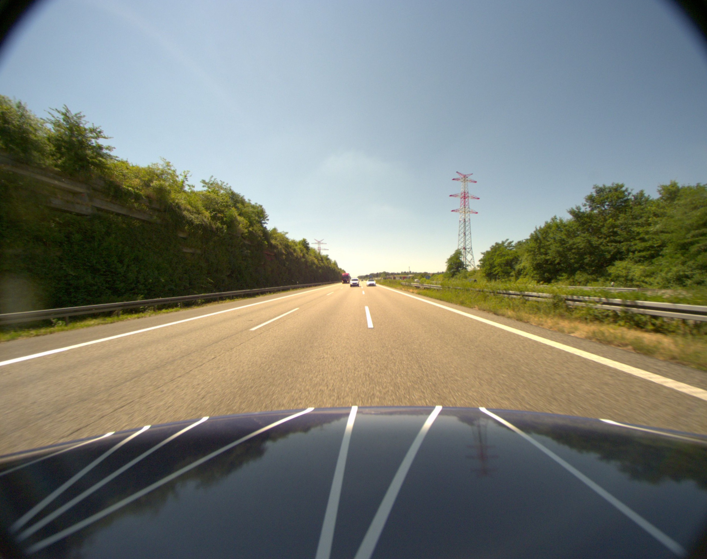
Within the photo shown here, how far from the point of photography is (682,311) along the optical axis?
17.2 ft

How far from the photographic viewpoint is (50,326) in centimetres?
1023

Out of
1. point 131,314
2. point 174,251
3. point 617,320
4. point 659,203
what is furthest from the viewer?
point 659,203

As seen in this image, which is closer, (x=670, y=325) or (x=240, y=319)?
(x=670, y=325)

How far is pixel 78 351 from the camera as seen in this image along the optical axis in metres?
6.57

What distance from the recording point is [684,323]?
5.15 meters

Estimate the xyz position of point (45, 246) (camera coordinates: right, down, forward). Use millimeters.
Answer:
(-14622, -1702, 11746)

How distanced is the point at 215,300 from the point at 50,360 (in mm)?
16663

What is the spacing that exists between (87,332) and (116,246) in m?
7.62

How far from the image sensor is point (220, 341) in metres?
7.03

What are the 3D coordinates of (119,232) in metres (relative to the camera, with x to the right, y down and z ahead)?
(-14.14, -3.00, 14.89)

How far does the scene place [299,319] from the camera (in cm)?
1065

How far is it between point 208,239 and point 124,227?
9.23m

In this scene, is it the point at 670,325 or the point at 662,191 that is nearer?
the point at 670,325

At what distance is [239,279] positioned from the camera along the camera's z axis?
90.9 feet

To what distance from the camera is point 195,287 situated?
1962cm

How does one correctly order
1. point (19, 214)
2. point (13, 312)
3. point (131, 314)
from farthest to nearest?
point (131, 314) > point (19, 214) > point (13, 312)

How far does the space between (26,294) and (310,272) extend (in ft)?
193

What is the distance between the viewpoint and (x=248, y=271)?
29106 millimetres

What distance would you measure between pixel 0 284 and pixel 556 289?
2114 cm

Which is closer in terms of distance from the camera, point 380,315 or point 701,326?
point 701,326

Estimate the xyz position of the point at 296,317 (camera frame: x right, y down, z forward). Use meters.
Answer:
(-2.62, 1.57, 11.10)

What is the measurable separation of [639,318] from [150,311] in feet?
69.7
